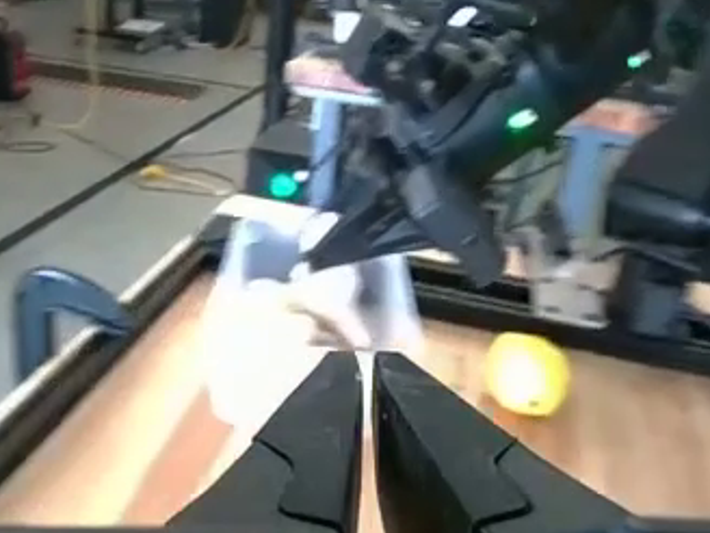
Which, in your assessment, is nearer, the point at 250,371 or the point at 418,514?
the point at 418,514

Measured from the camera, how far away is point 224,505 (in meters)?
0.060

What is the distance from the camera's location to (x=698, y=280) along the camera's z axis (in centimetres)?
53.1

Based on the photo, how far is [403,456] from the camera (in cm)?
8.2

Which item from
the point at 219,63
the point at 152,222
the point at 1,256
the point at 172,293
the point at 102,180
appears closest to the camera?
the point at 172,293

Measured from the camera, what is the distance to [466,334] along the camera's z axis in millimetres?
566

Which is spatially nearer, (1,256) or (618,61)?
(618,61)

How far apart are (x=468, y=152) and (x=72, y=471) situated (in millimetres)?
274

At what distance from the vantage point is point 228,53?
558.3 centimetres

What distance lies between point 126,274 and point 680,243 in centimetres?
211.2

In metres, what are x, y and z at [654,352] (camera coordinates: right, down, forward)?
(0.229, 0.066, 0.553)

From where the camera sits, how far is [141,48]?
537.5 cm

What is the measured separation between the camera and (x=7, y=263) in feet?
7.627

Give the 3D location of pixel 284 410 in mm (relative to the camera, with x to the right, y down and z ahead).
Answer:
(-8, 17, 83)

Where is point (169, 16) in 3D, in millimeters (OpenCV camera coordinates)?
(-1439, -1936, 5332)

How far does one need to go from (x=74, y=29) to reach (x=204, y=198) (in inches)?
112.42

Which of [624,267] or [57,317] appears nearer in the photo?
[57,317]

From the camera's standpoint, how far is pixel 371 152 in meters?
0.375

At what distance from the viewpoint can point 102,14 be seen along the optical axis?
522.9cm

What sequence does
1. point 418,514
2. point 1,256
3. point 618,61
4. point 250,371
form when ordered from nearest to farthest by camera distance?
1. point 418,514
2. point 618,61
3. point 250,371
4. point 1,256

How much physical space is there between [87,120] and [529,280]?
12.206 ft

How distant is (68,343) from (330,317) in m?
0.191

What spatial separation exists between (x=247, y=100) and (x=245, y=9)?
121.1cm
